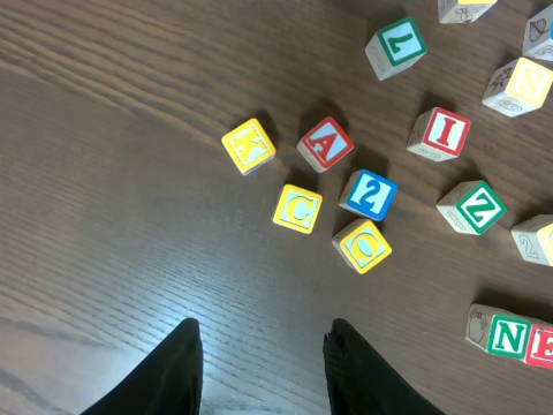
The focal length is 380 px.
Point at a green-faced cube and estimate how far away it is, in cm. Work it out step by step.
Location: (398, 47)
Endpoints: (385, 28), (405, 68)
Span in the image = √((405 - 385)² + (68 - 28)²) = 45 px
Actual span ≈ 3.3 cm
Depth = focal length × actual span / span in the image = 380 × 3.3 / 45 = 27.9 cm
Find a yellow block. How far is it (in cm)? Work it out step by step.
Location: (251, 150)
Endpoints: (237, 127), (260, 164)
Span in the image = √((260 - 237)² + (164 - 127)²) = 44 px
Actual span ≈ 3.2 cm
Depth = focal length × actual span / span in the image = 380 × 3.2 / 44 = 27.6 cm
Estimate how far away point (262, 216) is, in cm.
30.2
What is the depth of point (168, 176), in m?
0.301
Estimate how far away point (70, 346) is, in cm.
30.1
